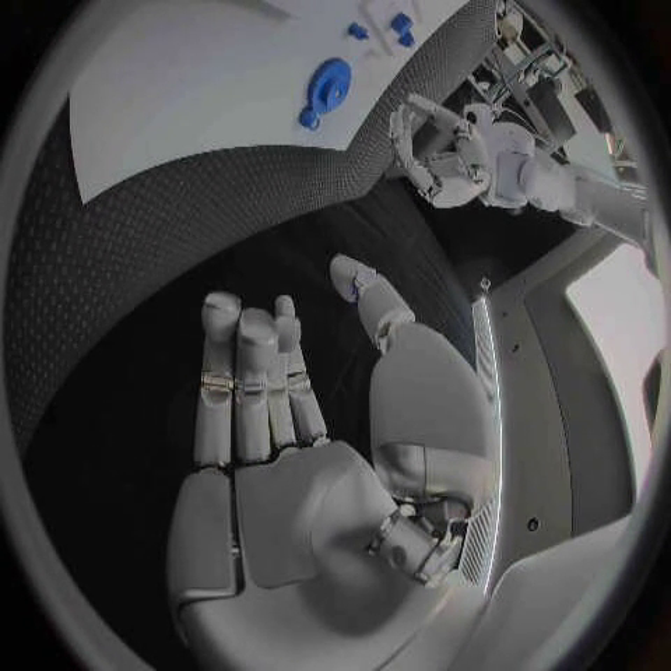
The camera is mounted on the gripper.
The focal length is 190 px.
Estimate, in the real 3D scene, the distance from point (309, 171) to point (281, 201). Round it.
7 cm.

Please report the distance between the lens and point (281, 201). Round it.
30 cm.

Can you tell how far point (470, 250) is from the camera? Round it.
212 cm.

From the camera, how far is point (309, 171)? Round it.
29 cm.

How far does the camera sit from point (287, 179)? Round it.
26 cm.

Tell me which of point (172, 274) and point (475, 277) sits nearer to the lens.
Point (172, 274).

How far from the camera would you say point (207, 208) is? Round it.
18 cm.

